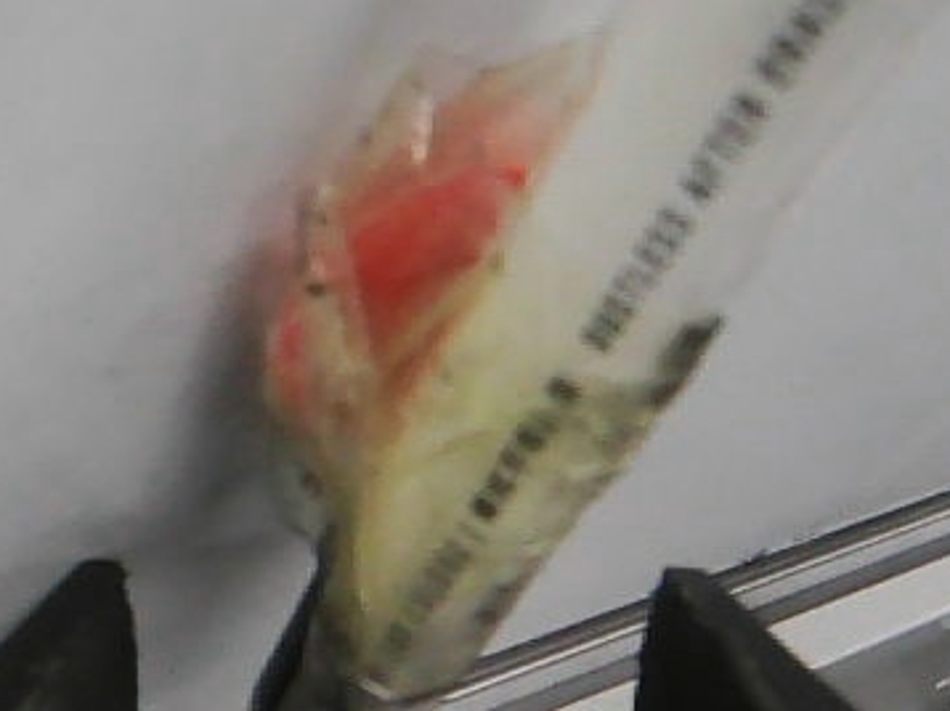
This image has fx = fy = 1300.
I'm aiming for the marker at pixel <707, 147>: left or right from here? Right.
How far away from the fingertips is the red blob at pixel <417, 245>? 45mm.
